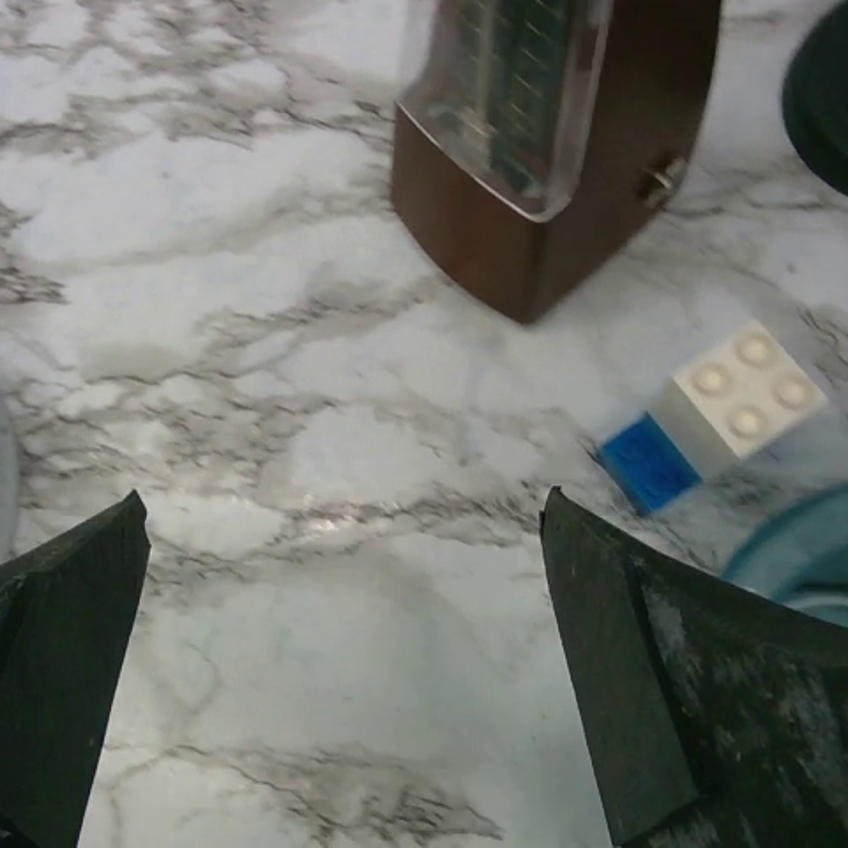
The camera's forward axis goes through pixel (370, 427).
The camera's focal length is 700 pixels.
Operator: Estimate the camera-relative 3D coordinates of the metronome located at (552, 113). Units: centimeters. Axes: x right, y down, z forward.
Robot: (5.5, -9.6, 21.0)
